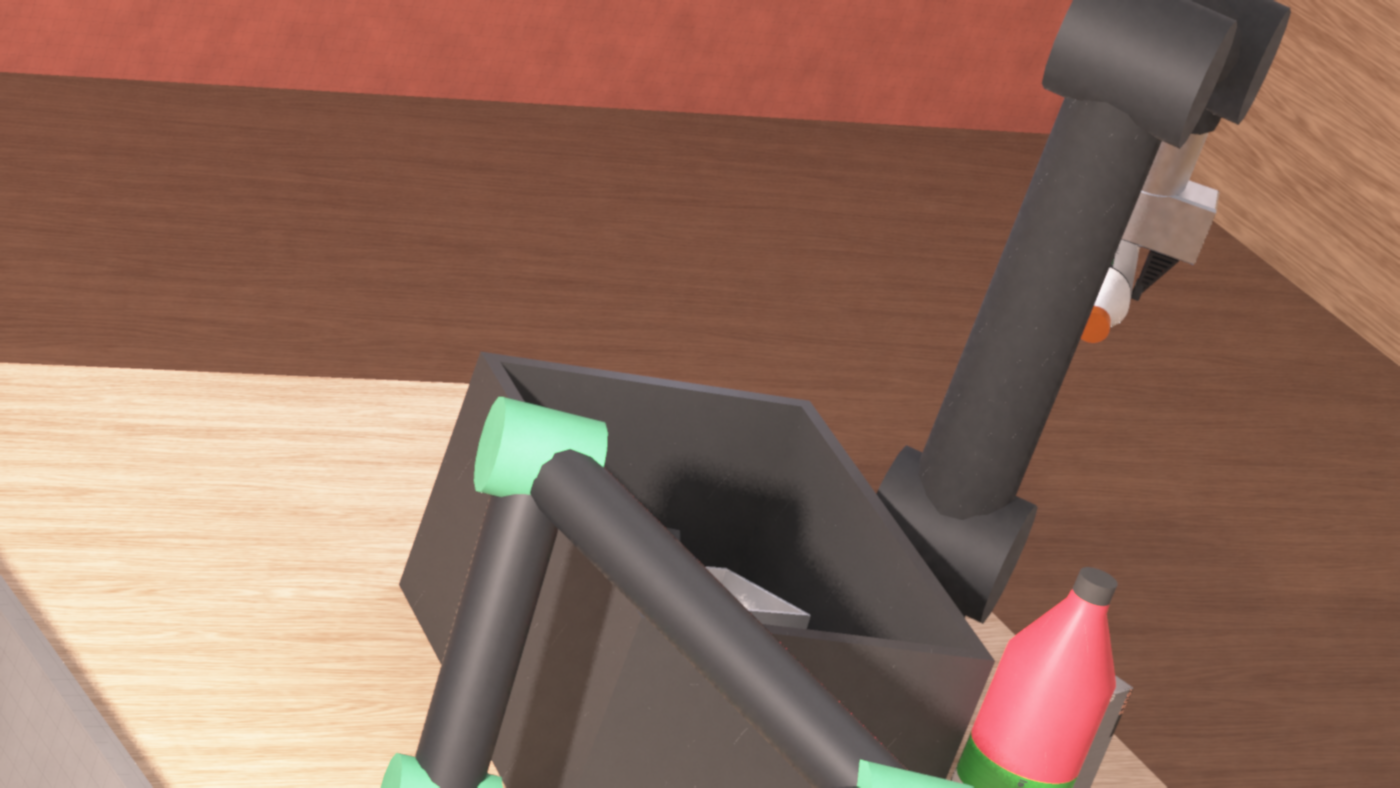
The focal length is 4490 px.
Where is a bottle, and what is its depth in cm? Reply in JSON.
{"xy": [1046, 696], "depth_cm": 335.5}
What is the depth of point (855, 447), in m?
5.787
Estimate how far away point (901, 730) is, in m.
3.393
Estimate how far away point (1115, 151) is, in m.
3.478
